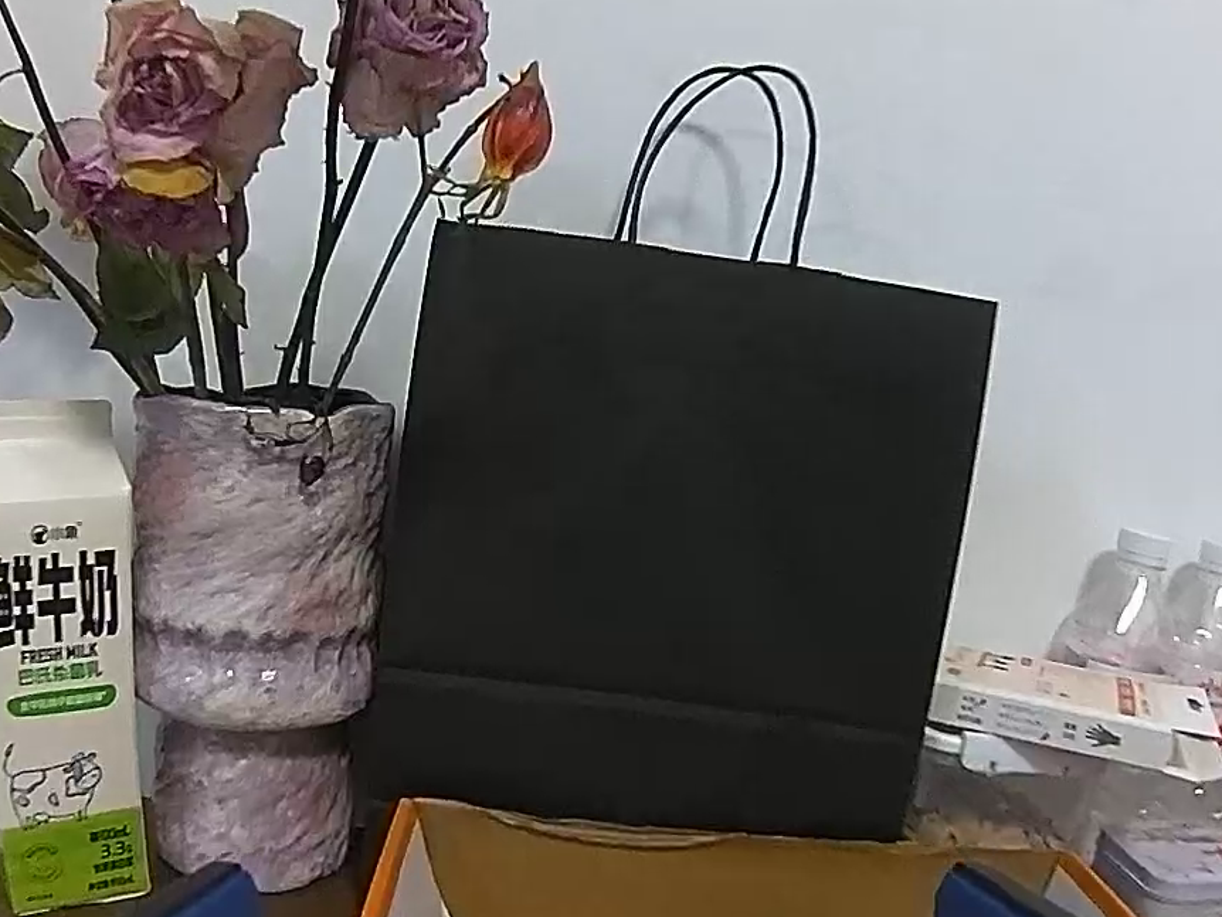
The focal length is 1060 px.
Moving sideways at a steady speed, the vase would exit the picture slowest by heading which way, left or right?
Right.
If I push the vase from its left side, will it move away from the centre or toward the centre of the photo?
Toward the centre.
